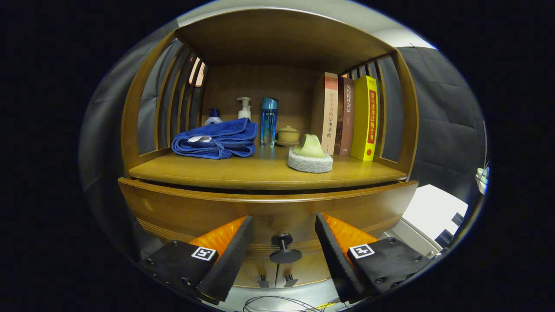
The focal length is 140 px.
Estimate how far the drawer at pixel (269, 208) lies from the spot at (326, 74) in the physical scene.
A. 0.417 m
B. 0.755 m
A. 0.417 m
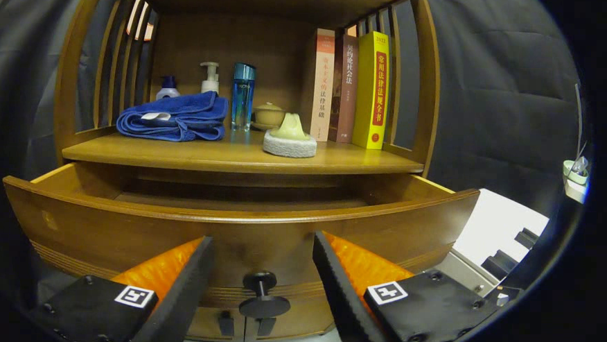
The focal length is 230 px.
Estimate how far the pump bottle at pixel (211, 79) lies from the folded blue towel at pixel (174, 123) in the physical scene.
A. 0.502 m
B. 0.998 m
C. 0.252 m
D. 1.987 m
C. 0.252 m
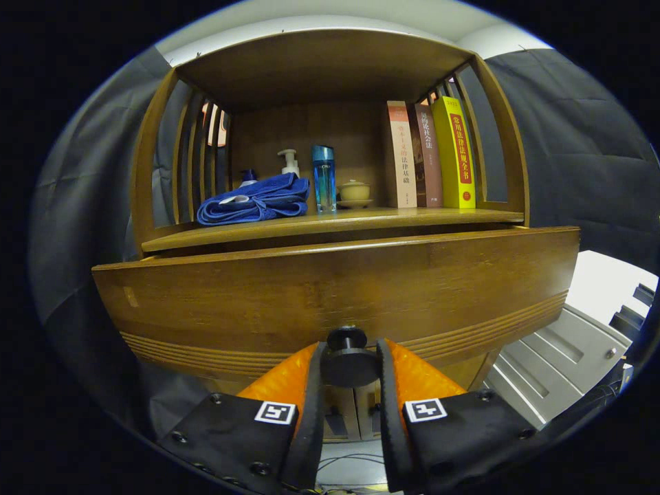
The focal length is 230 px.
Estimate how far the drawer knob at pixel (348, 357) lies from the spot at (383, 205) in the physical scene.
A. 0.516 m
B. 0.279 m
A. 0.516 m
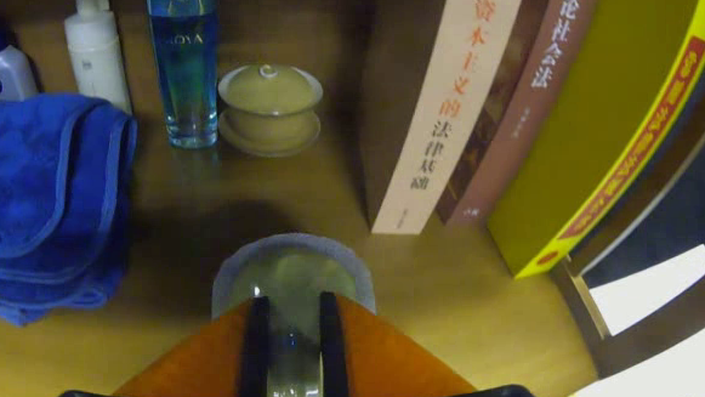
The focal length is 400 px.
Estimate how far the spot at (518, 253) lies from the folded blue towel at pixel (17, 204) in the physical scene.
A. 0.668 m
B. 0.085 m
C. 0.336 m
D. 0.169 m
C. 0.336 m
